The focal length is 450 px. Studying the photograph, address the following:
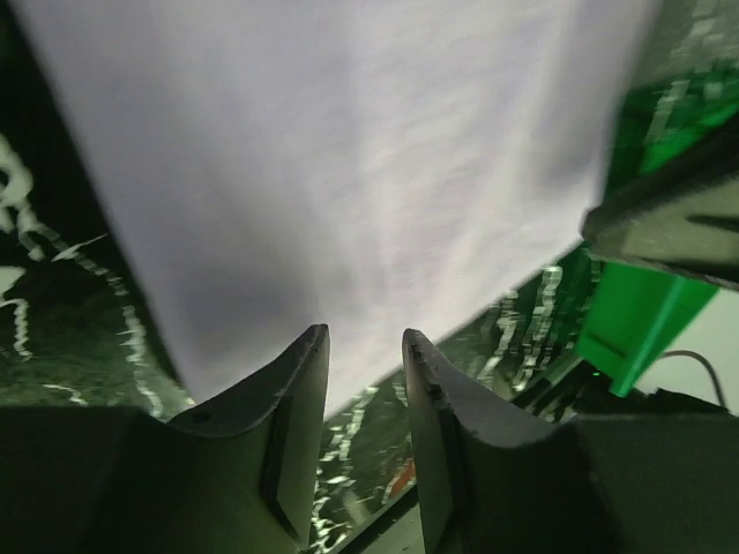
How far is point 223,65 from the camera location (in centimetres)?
11.6

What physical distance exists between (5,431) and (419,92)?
0.16 m

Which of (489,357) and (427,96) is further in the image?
(489,357)

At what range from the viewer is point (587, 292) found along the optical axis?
0.41 meters

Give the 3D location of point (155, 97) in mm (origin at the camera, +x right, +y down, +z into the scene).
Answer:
(-53, -45, 109)

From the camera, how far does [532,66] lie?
0.20m

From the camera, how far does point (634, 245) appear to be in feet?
0.62

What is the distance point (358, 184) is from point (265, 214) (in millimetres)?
39

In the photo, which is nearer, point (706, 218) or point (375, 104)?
point (375, 104)

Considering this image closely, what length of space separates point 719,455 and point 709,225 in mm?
185

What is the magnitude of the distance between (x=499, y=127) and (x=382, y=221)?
7.4cm

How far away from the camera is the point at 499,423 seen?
0.240ft

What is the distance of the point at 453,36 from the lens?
0.16 metres

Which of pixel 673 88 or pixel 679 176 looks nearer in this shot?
pixel 679 176

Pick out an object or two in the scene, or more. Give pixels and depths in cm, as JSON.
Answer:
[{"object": "cloth", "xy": [345, 174], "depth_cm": 16.0}]

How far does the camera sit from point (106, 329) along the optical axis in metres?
0.13

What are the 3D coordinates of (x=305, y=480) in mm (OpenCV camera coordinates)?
(-13, 41, 92)

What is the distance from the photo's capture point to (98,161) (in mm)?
107
